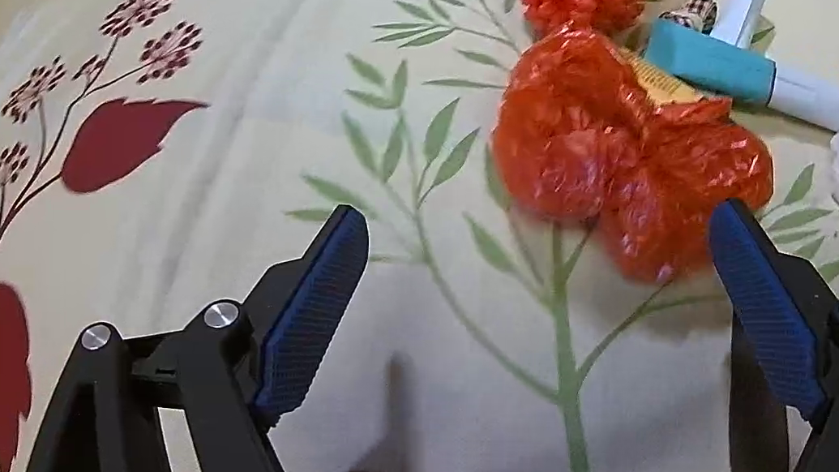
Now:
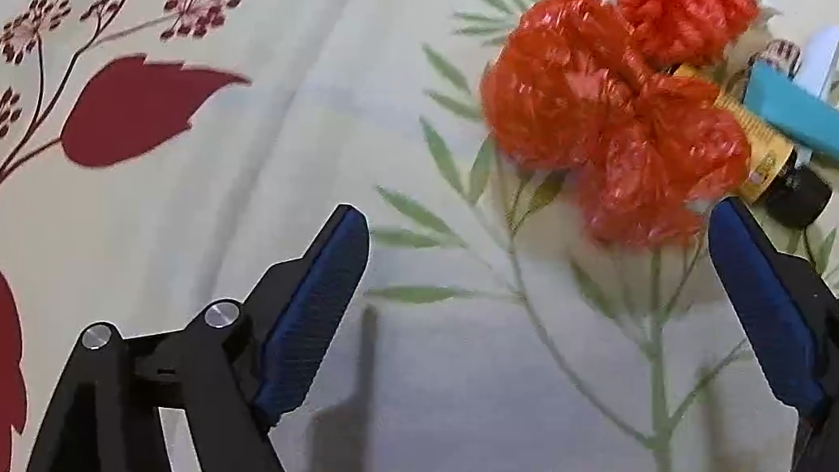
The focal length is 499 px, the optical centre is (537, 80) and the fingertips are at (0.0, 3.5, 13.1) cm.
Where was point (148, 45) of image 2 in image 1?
[128, 90]
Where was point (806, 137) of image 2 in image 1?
[722, 85]
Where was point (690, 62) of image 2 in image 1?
[593, 27]
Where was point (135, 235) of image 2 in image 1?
[117, 242]
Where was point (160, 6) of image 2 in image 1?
[137, 57]
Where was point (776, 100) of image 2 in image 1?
[687, 54]
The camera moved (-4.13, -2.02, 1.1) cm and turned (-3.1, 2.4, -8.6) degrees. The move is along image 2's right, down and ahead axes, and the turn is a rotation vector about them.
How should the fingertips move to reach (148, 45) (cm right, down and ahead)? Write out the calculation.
Same point in image 1: (128, 90)
Lens distortion: too large to triangulate
Depth ≈ 15.8 cm
Right of the camera ≈ -16.0 cm
Down from the camera ≈ -1.4 cm
From the fingertips = (right, down, depth) - fingertips = (-16.0, -1.4, 15.8) - (0.0, 3.5, 13.1) = (-16.0, -4.9, 2.7) cm
Between the fingers? no
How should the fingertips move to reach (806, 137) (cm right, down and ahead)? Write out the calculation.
Same point in image 1: (722, 85)
Lens distortion: too large to triangulate
Depth ≈ 16.6 cm
Right of the camera ≈ 10.0 cm
Down from the camera ≈ 2.1 cm
From the fingertips = (right, down, depth) - fingertips = (10.0, 2.1, 16.6) - (0.0, 3.5, 13.1) = (10.0, -1.4, 3.5) cm
Between the fingers? no
